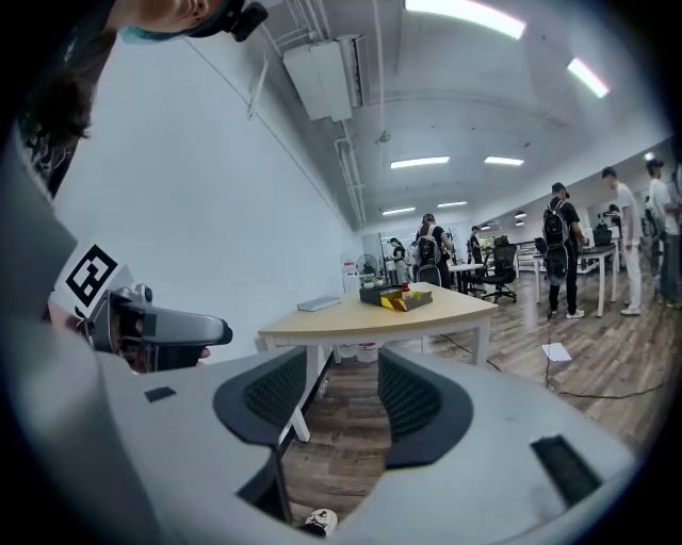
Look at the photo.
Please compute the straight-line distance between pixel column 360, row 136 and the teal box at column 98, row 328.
This image doesn't seem to have a teal box in it.
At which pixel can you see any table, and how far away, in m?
column 373, row 314, 0.73 metres
